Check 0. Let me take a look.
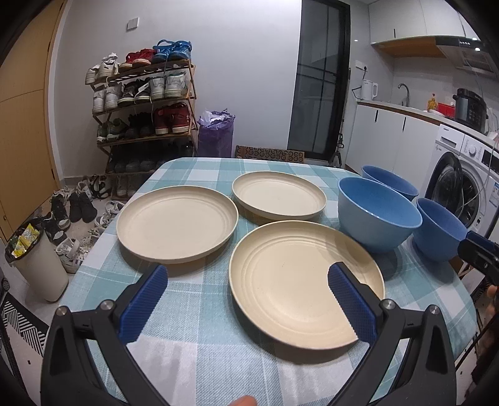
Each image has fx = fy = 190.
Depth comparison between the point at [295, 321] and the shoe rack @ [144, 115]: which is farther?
shoe rack @ [144, 115]
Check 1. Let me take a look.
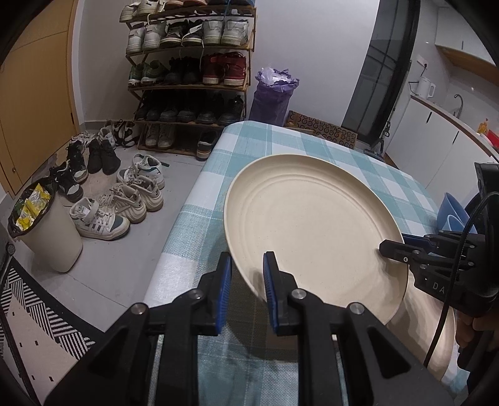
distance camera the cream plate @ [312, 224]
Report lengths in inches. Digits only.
6.9
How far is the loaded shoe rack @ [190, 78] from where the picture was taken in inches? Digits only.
29.1
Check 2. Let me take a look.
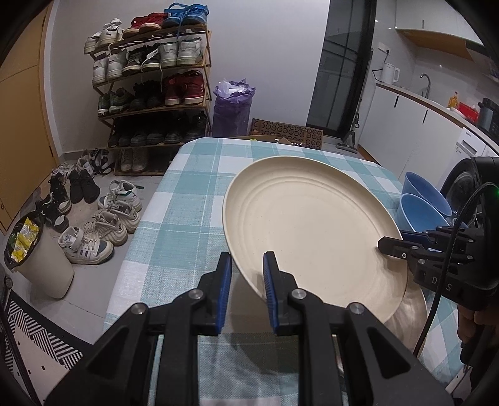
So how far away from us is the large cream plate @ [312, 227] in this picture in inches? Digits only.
6.9
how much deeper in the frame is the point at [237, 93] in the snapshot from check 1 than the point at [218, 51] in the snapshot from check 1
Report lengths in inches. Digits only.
10.5
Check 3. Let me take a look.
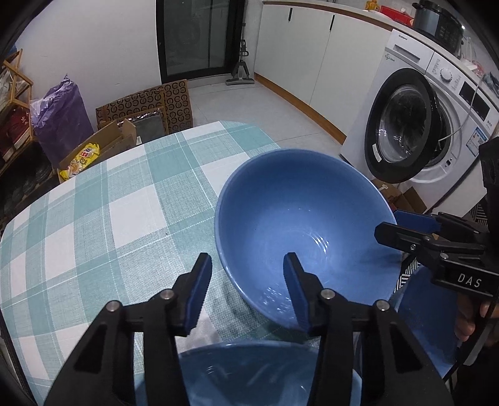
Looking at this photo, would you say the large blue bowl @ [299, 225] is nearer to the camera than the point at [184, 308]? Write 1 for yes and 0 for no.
0
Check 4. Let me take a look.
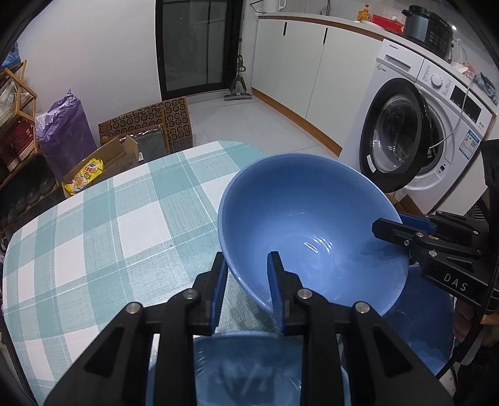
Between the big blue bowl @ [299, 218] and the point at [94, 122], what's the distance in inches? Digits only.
41.3
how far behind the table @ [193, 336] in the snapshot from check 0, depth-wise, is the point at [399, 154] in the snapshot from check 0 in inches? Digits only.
40.0
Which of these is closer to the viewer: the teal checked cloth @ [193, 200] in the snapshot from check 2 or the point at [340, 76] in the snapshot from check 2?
teal checked cloth @ [193, 200] in the snapshot from check 2
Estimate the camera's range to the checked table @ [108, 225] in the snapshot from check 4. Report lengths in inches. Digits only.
9.6
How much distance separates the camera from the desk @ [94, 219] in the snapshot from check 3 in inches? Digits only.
8.2
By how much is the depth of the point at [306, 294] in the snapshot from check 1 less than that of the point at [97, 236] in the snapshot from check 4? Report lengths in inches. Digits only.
6.0
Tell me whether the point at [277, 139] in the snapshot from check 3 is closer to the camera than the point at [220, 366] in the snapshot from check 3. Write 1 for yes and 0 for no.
0
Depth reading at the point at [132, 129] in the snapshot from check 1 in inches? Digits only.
39.4
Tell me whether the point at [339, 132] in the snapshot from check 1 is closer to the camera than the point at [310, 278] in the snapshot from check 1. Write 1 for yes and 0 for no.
0
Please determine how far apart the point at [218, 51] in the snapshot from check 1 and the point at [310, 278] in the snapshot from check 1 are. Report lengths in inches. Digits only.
39.3
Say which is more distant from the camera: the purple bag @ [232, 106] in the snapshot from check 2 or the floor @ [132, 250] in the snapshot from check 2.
purple bag
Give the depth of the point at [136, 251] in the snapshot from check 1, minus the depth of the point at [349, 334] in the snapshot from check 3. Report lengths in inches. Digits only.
22.2
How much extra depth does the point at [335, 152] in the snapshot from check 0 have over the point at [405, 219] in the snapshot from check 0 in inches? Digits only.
64.9
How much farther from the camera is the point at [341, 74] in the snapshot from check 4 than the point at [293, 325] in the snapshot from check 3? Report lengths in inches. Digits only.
28.6
